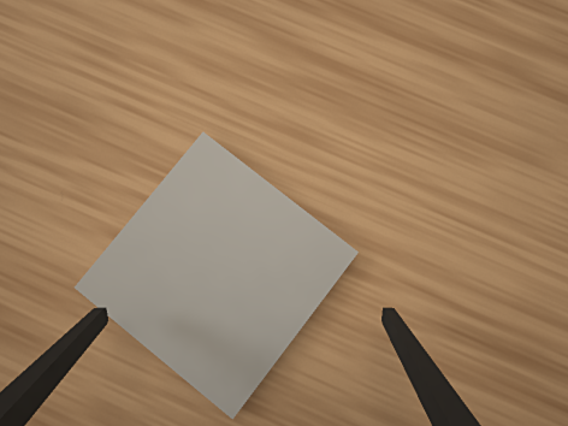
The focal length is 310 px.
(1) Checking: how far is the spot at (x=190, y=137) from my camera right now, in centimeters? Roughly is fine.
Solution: It's 13 cm away.
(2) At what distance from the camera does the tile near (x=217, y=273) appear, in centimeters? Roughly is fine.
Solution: It's about 12 cm away.
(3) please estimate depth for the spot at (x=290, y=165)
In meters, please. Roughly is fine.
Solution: Roughly 0.13 m.
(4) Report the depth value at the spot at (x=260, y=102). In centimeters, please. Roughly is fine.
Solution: I'd estimate 13 cm.
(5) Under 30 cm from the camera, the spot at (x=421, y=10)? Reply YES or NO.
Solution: YES
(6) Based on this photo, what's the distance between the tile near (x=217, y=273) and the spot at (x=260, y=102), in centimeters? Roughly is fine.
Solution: roughly 7 cm
